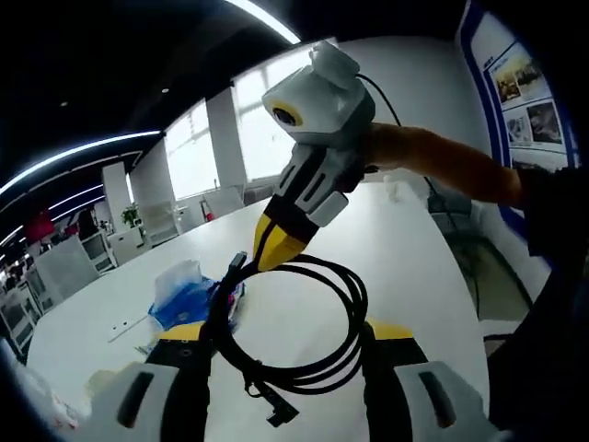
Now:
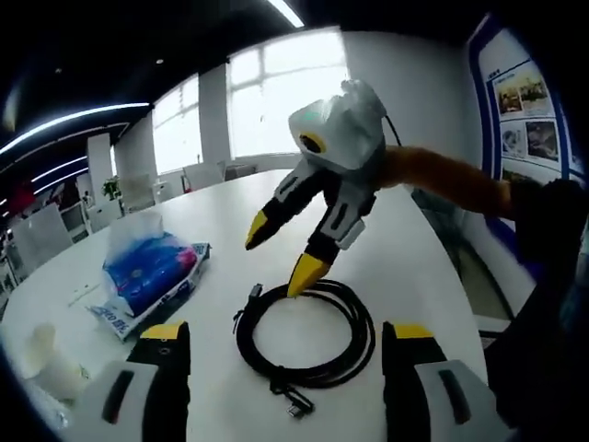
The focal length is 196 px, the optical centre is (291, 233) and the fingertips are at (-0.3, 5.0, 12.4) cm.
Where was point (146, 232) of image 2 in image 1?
[187, 278]
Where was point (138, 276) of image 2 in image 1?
[184, 319]
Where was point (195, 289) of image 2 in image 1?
[236, 326]
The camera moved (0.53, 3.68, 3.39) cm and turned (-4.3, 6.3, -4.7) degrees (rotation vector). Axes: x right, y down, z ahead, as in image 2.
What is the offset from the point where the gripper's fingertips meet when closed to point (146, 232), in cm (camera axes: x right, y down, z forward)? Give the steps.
Same point in image 1: (187, 278)
Lens distortion: too large to triangulate
Depth by eye: about 21.5 cm
Right of the camera: about -19.9 cm
Down from the camera: about -0.2 cm
Offset = (right, down, depth) - fingertips = (-19.9, -0.2, 21.5) - (-0.3, 5.0, 12.4) = (-19.6, -5.2, 9.1) cm
Between the fingers? no
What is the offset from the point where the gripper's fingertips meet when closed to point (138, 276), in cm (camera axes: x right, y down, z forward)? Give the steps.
Same point in image 1: (184, 319)
Lens distortion: too large to triangulate
Depth by eye: about 17.6 cm
Right of the camera: about -18.4 cm
Down from the camera: about 5.1 cm
Offset = (right, down, depth) - fingertips = (-18.4, 5.1, 17.6) - (-0.3, 5.0, 12.4) = (-18.1, 0.1, 5.2) cm
Between the fingers? no
